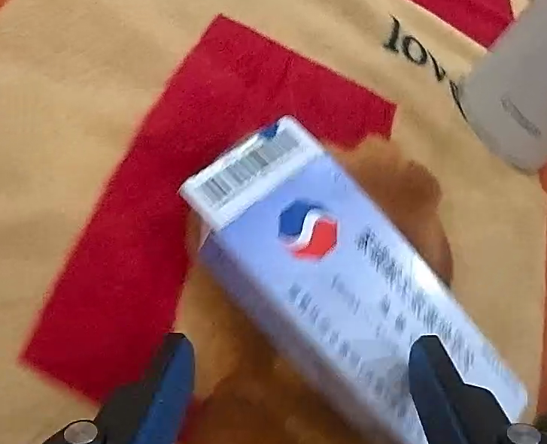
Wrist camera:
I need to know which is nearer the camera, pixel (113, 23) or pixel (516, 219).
pixel (113, 23)
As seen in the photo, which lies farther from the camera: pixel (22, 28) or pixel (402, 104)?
pixel (402, 104)
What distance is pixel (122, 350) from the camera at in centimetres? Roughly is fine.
12
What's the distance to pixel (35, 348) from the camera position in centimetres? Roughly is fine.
11
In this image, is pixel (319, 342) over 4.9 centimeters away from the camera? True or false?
True
